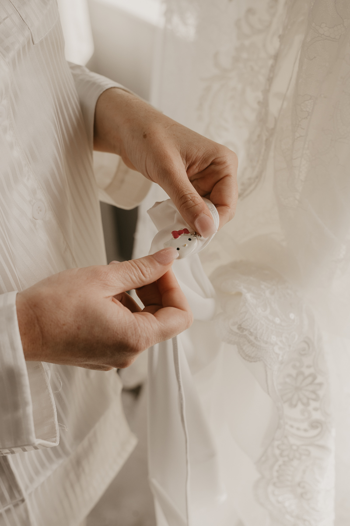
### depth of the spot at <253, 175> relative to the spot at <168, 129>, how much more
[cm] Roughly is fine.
Looks like 7 centimetres.

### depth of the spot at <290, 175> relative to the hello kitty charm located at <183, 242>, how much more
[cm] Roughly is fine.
Looks like 6 centimetres.

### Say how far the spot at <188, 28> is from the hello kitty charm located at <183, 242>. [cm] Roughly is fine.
Roughly 25 centimetres in a straight line.

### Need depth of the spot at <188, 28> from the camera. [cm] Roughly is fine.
It's 45 centimetres away.

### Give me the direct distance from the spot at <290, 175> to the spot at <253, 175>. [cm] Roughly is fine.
Straight line: 6 centimetres.

